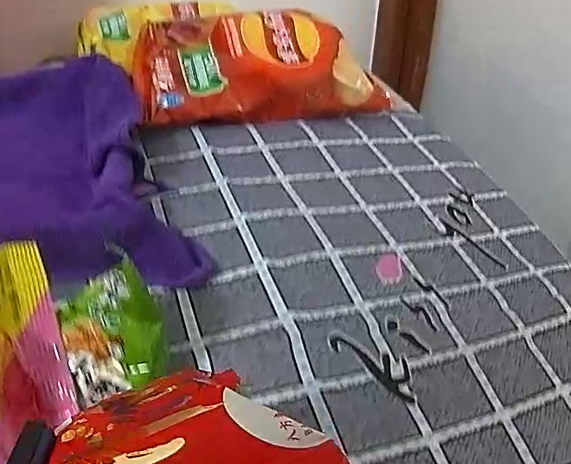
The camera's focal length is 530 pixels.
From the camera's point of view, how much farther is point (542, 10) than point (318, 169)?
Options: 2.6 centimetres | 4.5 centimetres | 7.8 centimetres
7.8 centimetres
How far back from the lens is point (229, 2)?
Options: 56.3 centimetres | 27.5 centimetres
56.3 centimetres
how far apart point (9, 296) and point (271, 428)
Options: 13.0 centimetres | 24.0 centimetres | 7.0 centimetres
13.0 centimetres
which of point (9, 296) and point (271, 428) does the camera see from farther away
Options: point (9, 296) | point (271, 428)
point (9, 296)
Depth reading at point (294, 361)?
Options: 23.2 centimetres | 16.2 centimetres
23.2 centimetres
